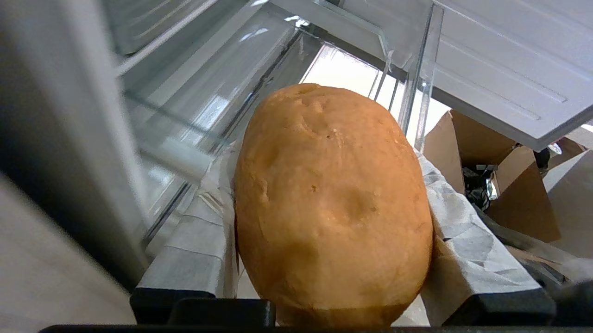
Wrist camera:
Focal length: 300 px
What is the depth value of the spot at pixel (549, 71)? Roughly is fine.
approximately 48 cm
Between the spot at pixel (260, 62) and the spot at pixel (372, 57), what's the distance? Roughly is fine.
approximately 21 cm
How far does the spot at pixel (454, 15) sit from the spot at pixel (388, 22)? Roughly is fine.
approximately 10 cm
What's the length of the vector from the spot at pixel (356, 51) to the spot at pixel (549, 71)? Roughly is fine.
approximately 31 cm
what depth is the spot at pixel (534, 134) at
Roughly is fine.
approximately 56 cm
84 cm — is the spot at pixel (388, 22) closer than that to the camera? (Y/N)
Y
